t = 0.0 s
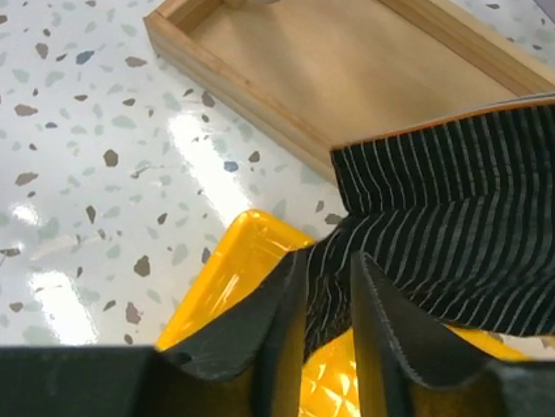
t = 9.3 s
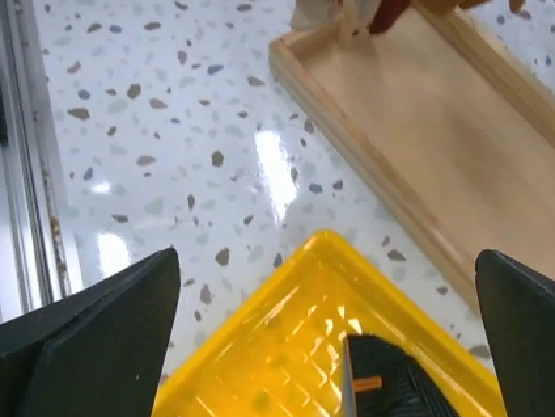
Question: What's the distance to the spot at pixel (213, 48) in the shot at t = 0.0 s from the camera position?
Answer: 570 millimetres.

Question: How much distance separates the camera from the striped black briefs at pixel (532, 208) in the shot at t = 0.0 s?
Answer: 183 millimetres.

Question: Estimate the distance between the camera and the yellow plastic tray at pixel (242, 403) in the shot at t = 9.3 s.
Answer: 505 millimetres.

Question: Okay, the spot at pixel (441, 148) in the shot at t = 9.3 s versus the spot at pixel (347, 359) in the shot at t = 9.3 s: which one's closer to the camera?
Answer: The spot at pixel (347, 359) in the shot at t = 9.3 s.

